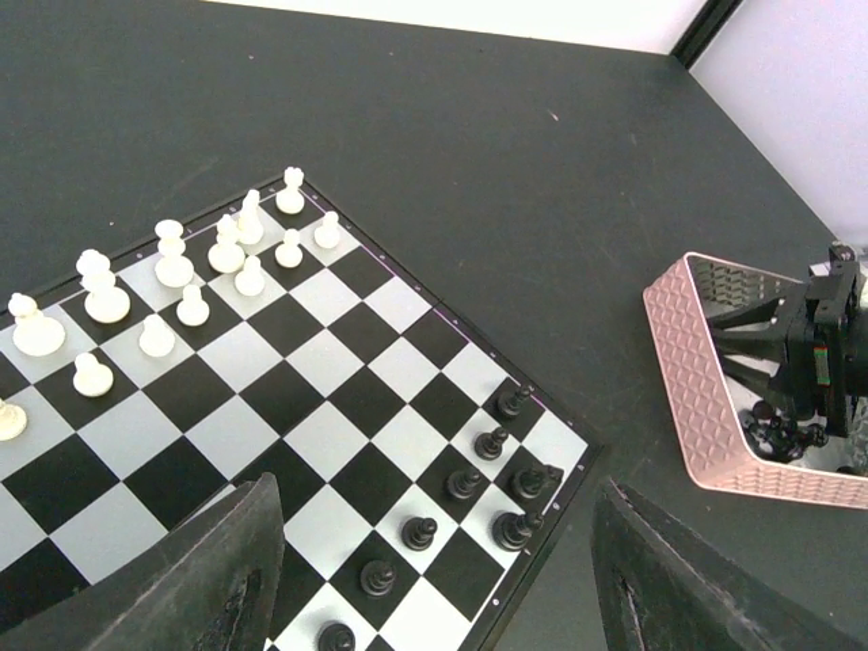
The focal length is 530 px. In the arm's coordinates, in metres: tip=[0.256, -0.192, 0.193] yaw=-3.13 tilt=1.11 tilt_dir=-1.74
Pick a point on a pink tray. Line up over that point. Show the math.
Pink tray: at (722, 461)
Spot straight below the gripper: (309, 626)
Error right in the picture ≈ 0.237 m
Error up in the picture ≈ 0.099 m
Picture right, in the arm's axes = (cos(yaw), sin(yaw)) = (cos(-3.13), sin(-3.13)) = (-1.000, -0.012)
Picture up, in the arm's axes = (-sin(yaw), cos(yaw)) = (0.012, -1.000)
Move = error right × picture right + error up × picture up = 0.237 × (-1.000, -0.012) + 0.099 × (0.012, -1.000) = (-0.236, -0.102) m
Goal = tip + move = (0.256, -0.192) + (-0.236, -0.102) = (0.020, -0.294) m
Distance to move = √((-0.236)² + (-0.102)²) = 0.257 m
Already lined up (within 0.02 m)? 0.257 ≥ 0.02, so no
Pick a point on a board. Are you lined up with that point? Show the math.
Board: at (342, 383)
Spot straight below the gripper: (309, 626)
Error right in the picture ≈ -0.001 m
Error up in the picture ≈ 0.117 m
Picture right, in the arm's axes = (cos(yaw), sin(yaw)) = (cos(-3.13), sin(-3.13)) = (-1.000, -0.012)
Picture up, in the arm's axes = (-sin(yaw), cos(yaw)) = (0.012, -1.000)
Move = error right × picture right + error up × picture up = -0.001 × (-1.000, -0.012) + 0.117 × (0.012, -1.000) = (0.002, -0.117) m
Goal = tip + move = (0.256, -0.192) + (0.002, -0.117) = (0.258, -0.309) m
Distance to move = √(0.002² + (-0.117)²) = 0.117 m
Lined up (within 0.02 m)? 0.117 ≥ 0.02, so no
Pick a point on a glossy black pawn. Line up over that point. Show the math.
Glossy black pawn: at (513, 529)
Spot straight below the gripper: (309, 626)
Error right in the picture ≈ 0.092 m
Error up in the picture ≈ 0.046 m
Picture right, in the arm's axes = (cos(yaw), sin(yaw)) = (cos(-3.13), sin(-3.13)) = (-1.000, -0.012)
Picture up, in the arm's axes = (-sin(yaw), cos(yaw)) = (0.012, -1.000)
Move = error right × picture right + error up × picture up = 0.092 × (-1.000, -0.012) + 0.046 × (0.012, -1.000) = (-0.091, -0.047) m
Goal = tip + move = (0.256, -0.192) + (-0.091, -0.047) = (0.165, -0.239) m
Distance to move = √((-0.091)² + (-0.047)²) = 0.102 m
Already lined up (within 0.02 m)? 0.102 ≥ 0.02, so no
